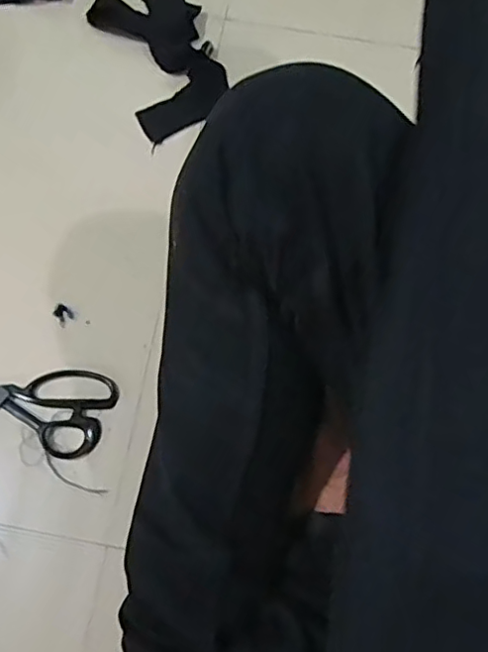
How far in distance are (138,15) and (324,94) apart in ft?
1.46

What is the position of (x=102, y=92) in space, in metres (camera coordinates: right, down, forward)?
(-0.162, -0.265, 0.678)

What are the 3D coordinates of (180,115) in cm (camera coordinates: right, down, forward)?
(-7.0, -23.2, 66.0)

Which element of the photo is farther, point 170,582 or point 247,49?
point 247,49

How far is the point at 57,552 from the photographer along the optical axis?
527mm

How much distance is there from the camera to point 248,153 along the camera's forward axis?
1.069 feet

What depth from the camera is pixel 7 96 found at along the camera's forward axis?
2.215ft

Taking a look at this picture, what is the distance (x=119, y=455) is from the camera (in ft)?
1.80

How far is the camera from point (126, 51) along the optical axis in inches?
26.84

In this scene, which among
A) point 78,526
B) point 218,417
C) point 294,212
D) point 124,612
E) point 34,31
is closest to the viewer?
point 294,212

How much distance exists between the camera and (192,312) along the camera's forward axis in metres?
0.38

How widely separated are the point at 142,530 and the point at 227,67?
0.51 m

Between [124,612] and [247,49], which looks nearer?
[124,612]

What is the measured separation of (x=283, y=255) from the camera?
33.9 centimetres

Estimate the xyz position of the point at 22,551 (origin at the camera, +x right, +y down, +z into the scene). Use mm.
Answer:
(-197, 200, 525)

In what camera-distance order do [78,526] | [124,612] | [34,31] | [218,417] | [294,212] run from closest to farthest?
1. [294,212]
2. [218,417]
3. [124,612]
4. [78,526]
5. [34,31]

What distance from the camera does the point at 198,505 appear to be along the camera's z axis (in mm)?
410

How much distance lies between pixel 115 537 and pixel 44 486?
8.0cm

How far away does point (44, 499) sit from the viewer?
0.53 meters

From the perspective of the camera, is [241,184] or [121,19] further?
[121,19]

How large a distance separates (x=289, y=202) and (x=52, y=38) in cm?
50.2

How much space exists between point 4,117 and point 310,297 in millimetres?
508

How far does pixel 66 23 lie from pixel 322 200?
51.3 cm
